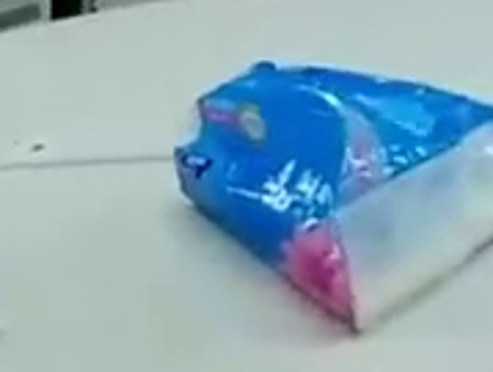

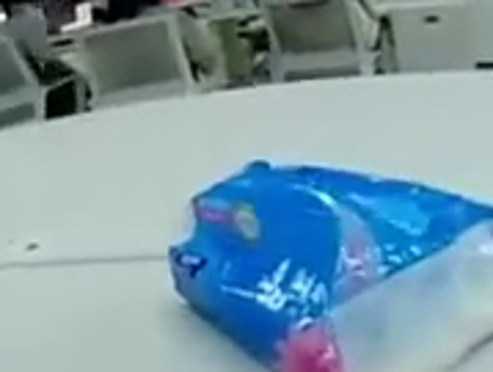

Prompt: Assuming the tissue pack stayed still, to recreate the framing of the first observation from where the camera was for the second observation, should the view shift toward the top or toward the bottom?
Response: toward the bottom

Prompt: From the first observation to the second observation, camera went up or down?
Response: up

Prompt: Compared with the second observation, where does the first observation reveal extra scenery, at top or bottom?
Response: bottom

